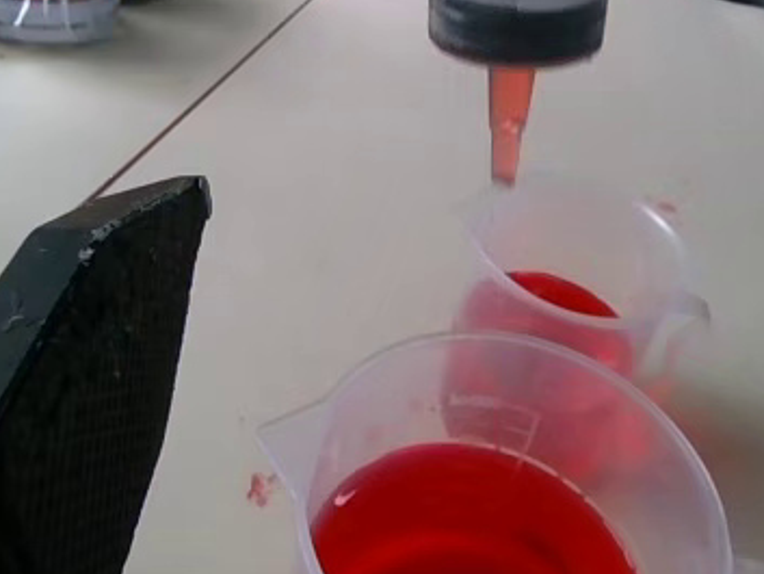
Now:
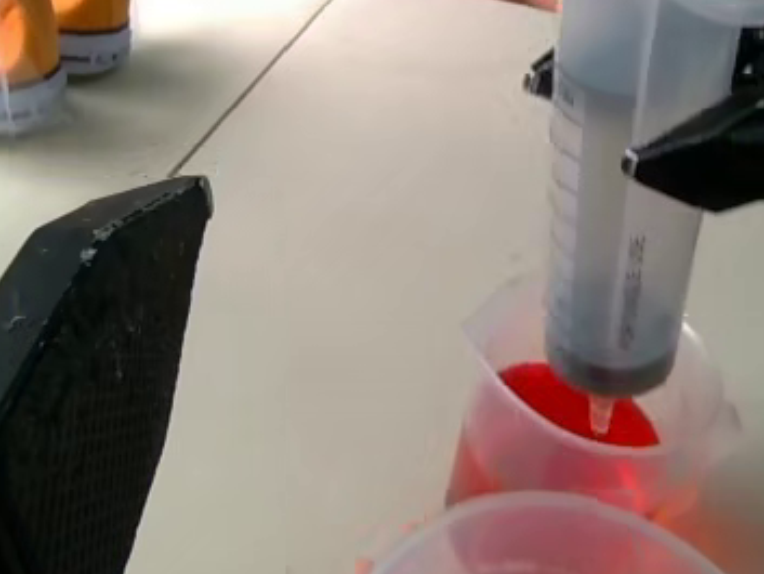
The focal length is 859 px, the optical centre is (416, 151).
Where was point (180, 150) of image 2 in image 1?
[221, 68]
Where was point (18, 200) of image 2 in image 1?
[73, 103]
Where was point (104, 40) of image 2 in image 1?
out of view
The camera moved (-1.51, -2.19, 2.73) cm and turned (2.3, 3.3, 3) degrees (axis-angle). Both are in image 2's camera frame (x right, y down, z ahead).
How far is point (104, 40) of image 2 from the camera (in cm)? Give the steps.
Match in image 1: out of view, so can't triangulate
Depth ≈ 48.7 cm
